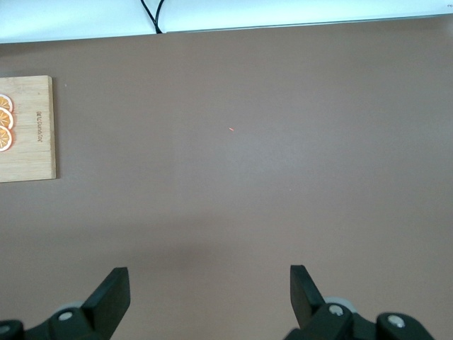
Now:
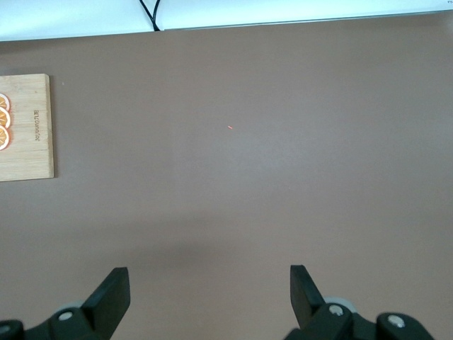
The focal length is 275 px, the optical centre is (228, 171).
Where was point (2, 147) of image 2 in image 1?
[5, 148]
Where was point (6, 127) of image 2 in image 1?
[8, 128]
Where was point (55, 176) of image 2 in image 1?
[57, 177]
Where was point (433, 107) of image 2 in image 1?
[433, 110]
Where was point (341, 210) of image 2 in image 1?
[342, 212]
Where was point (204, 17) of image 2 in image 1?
[206, 20]
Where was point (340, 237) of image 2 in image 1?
[341, 239]
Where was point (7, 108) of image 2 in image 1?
[10, 110]
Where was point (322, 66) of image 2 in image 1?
[323, 68]
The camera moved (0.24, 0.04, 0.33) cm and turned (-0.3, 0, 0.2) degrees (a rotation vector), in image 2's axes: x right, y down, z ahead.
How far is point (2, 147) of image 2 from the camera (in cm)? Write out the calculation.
Match in image 1: (5, 148)
Lens distortion: small
Without the rotation = (5, 148) rotated by (0.3, 0, -0.2) degrees = (5, 147)
Parallax in x = 5 - 2 = 3 px, too small to triangulate
Depth ≈ 60.4 cm
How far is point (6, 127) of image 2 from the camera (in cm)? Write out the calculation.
Match in image 1: (8, 128)
Lens distortion: small
Without the rotation = (8, 128) rotated by (0.3, 0, -0.2) degrees = (8, 127)
Parallax in x = 8 - 6 = 2 px, too small to triangulate
Depth ≈ 60.4 cm
